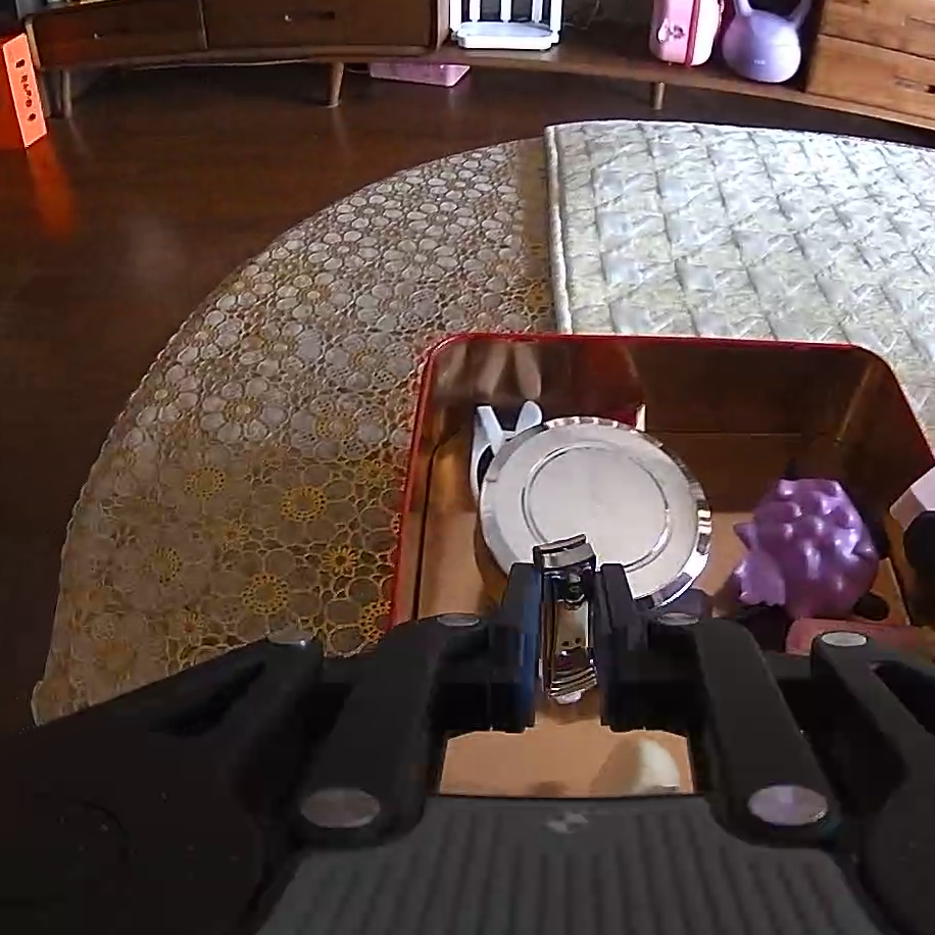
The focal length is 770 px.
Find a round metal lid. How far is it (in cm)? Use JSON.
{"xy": [603, 482], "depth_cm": 24.8}
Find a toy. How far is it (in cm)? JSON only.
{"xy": [814, 559], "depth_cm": 23.5}
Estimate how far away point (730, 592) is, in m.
0.263
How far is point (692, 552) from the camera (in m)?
0.237
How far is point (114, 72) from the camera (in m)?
1.854
